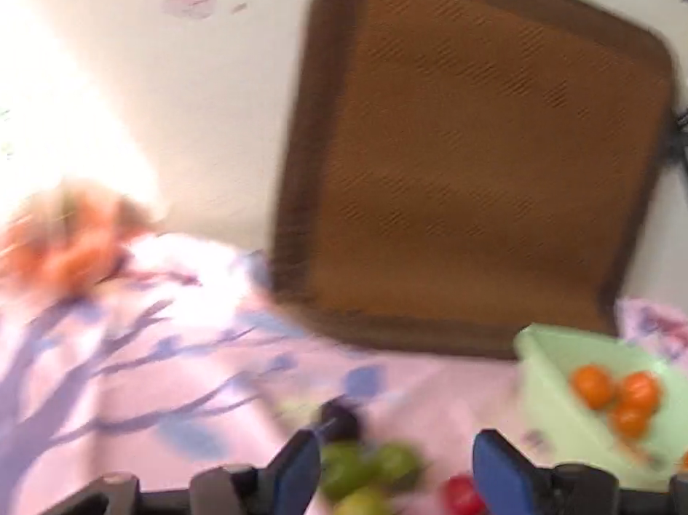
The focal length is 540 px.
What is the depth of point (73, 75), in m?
0.325
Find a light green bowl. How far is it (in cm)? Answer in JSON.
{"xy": [668, 438], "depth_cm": 42.1}
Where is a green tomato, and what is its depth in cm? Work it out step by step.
Position in the image: (397, 461)
Endpoints: (398, 441), (398, 492)
Apparent size = 492 - 441 = 51 px
Physical size ~ 2.7 cm
Depth = focal length * physical size / apparent size = 540 * 2.7 / 51 = 28.6 cm
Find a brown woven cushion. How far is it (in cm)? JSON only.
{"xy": [474, 150], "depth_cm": 45.2}
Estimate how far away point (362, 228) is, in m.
0.460
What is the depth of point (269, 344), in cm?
37.1
